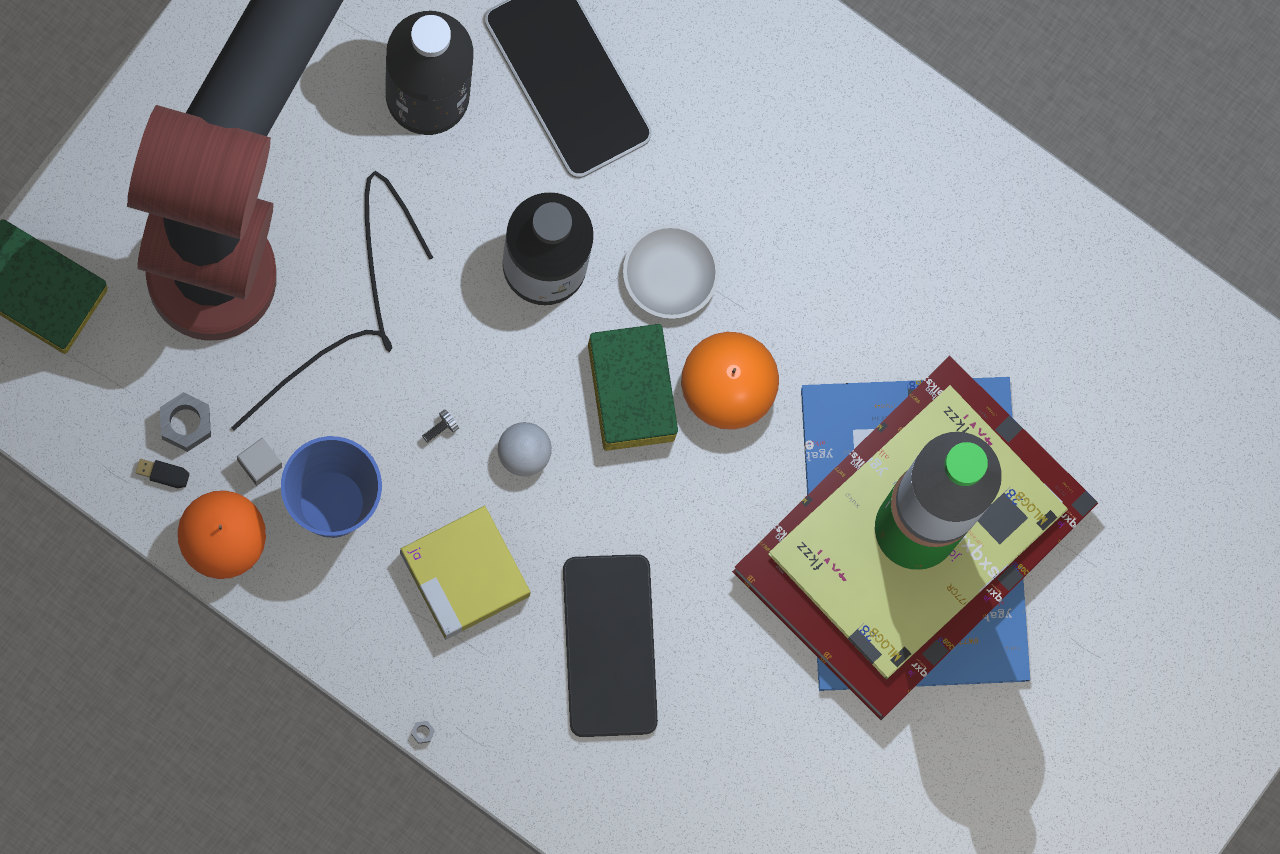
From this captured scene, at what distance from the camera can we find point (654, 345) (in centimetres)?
362.4

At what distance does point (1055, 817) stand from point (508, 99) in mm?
721

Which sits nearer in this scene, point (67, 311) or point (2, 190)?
point (67, 311)

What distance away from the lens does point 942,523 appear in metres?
3.389

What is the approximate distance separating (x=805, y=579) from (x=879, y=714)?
0.404 feet

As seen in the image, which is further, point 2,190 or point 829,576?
point 2,190

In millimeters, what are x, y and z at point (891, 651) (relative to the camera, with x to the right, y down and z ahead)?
(196, 175, 3581)

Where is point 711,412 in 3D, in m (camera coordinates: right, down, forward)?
(0.056, -0.011, 3.601)

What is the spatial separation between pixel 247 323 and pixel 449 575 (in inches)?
10.08

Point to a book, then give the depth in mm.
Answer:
[892,592], 3590 mm

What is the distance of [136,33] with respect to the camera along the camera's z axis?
463.1cm

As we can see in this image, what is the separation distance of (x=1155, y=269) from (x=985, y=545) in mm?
281

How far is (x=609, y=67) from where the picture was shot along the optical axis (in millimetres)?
3695

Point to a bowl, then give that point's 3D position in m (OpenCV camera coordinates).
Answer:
(671, 271), at (0.025, -0.124, 3.671)

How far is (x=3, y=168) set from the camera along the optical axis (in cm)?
459.8

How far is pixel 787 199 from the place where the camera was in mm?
3692

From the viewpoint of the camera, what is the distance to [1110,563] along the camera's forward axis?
11.987 ft

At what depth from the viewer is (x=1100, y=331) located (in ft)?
12.099
